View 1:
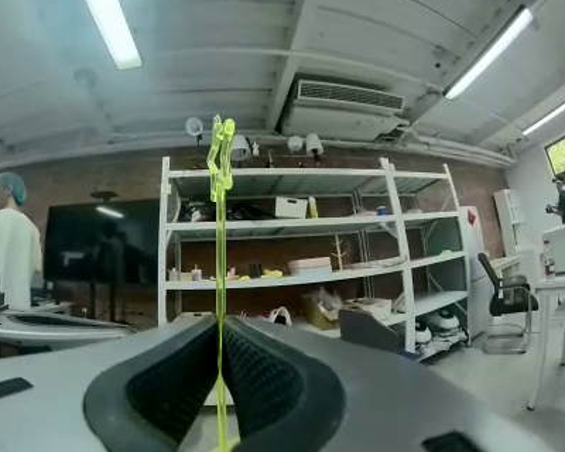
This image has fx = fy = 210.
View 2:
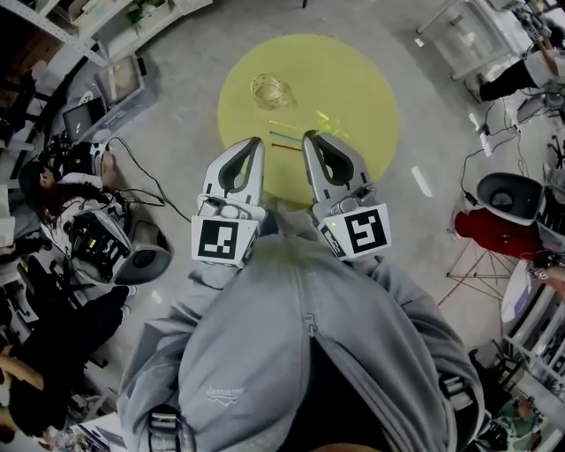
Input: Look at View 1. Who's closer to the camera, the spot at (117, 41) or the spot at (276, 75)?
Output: spot at (117, 41)
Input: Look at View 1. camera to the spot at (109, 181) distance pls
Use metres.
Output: 2.41
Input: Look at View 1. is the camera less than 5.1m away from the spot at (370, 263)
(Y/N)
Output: Y
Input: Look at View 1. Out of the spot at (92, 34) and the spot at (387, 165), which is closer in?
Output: spot at (92, 34)
